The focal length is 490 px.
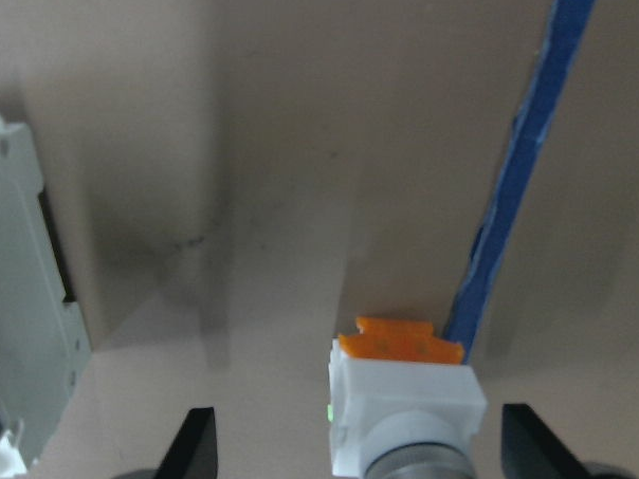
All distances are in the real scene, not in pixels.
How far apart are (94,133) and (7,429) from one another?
72 mm

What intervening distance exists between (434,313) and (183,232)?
0.258ft

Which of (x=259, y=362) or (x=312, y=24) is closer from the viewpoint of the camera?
(x=312, y=24)

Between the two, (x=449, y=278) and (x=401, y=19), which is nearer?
(x=401, y=19)

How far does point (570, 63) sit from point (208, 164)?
0.304 ft

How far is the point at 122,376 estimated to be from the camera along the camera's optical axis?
6.24 inches

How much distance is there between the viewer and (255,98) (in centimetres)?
11.9

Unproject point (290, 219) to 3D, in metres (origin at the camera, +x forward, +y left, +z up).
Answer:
(0.134, 0.008, 0.006)

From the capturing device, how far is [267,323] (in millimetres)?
150

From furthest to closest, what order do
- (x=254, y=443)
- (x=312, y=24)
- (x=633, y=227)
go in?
(x=254, y=443), (x=633, y=227), (x=312, y=24)

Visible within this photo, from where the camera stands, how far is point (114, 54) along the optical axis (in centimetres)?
11.3

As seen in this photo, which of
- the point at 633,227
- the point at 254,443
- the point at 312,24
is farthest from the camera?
the point at 254,443

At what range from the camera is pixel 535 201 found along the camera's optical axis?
13.4cm

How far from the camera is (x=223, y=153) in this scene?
0.125 m

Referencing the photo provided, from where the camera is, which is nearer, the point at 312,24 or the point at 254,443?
the point at 312,24

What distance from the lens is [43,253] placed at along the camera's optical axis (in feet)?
0.417

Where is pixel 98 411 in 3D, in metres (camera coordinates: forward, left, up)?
(0.165, 0.075, -0.058)

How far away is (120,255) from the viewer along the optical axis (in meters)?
0.138

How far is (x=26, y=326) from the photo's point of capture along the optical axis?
0.119 meters

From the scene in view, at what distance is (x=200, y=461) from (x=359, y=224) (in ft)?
0.246

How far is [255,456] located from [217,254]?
3.35 inches

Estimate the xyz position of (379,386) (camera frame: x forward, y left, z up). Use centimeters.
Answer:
(12.5, -1.5, -3.8)
